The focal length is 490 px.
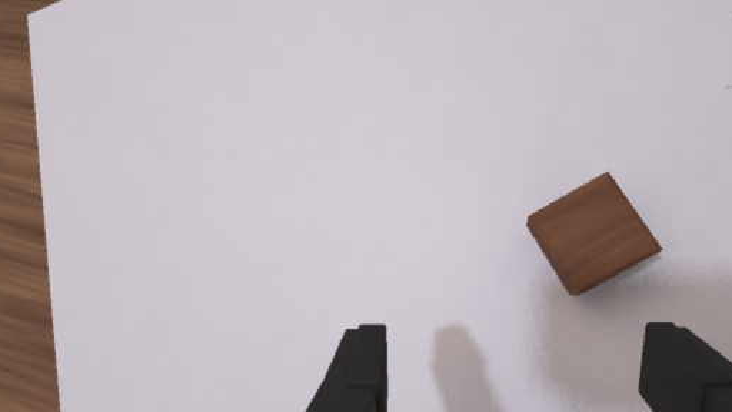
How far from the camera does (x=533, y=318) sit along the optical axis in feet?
0.532

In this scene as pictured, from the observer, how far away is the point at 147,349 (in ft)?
0.661

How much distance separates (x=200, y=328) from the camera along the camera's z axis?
196 mm

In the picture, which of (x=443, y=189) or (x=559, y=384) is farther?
(x=443, y=189)

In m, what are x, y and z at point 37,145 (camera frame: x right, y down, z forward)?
(-0.150, -0.028, 0.237)

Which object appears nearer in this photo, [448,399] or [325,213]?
[448,399]

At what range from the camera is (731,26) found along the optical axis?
0.519 feet

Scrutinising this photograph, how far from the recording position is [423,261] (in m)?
0.176

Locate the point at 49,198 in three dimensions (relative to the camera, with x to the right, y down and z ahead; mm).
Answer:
(-139, -4, 228)

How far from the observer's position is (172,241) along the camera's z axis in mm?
206

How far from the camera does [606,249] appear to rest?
5.31 inches

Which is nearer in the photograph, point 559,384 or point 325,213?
point 559,384

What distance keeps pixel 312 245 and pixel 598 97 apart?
116mm

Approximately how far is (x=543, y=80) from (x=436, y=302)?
3.47 inches

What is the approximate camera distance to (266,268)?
0.632 feet

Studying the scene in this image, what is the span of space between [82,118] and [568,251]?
8.41 inches

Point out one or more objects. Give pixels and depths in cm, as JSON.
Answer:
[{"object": "cube", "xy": [592, 235], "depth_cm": 13.7}]

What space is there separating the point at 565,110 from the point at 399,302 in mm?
90
